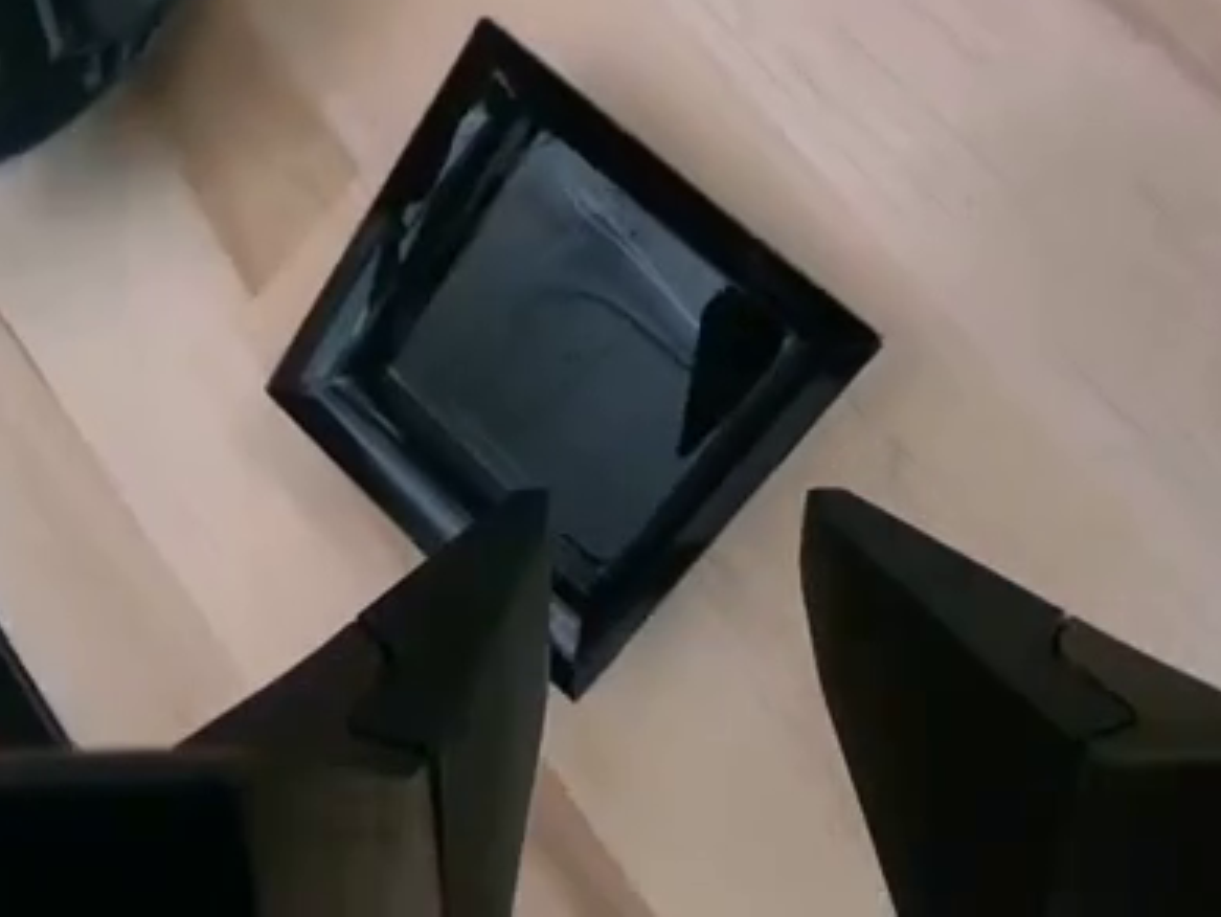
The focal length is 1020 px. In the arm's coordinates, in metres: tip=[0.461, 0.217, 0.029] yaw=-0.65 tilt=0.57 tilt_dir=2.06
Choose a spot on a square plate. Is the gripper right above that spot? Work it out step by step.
Square plate: at (569, 384)
Going straight down, the gripper lands at: (771, 477)
Offset right in the picture ≈ -0.029 m
Offset up in the picture ≈ 0.009 m
Picture right, in the arm's axes = (cos(yaw), sin(yaw)) = (cos(-0.65), sin(-0.65)) = (0.796, -0.605)
Picture up, in the arm's axes = (-sin(yaw), cos(yaw)) = (0.605, 0.796)
Move = offset right × picture right + offset up × picture up = -0.029 × (0.796, -0.605) + 0.009 × (0.605, 0.796) = (-0.018, 0.025) m
Goal = tip + move = (0.461, 0.217) + (-0.018, 0.025) = (0.443, 0.242) m
Distance to move = √((-0.018)² + 0.025²) = 0.031 m
Lined up (within 0.02 m)? 0.031 ≥ 0.02, so no
